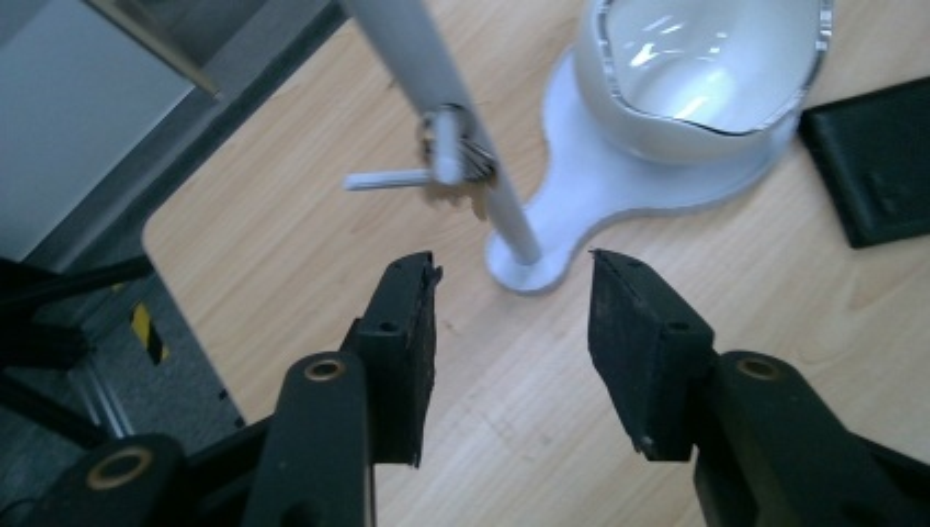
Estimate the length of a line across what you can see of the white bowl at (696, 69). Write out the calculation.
Physical span ≈ 11.9 cm
Opposite edges: (580, 82), (810, 82)
Apparent span = 810 - 580 = 230 px
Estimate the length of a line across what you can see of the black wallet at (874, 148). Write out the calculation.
Physical span ≈ 9.2 cm
Opposite edges: (861, 94), (897, 237)
Apparent span = √((897 - 861)² + (237 - 94)²) = 147 px
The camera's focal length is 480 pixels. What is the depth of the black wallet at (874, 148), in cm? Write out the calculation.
Depth = focal length × physical span / apparent span = 480 × 9.2 / 147 = 30.0 cm
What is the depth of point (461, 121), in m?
0.16
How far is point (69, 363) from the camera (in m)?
1.24
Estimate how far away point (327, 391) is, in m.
0.06
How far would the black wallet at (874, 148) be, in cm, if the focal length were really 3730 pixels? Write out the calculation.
Depth = focal length × physical span / apparent span = 3730 × 9.2 / 147 = 233.4 cm
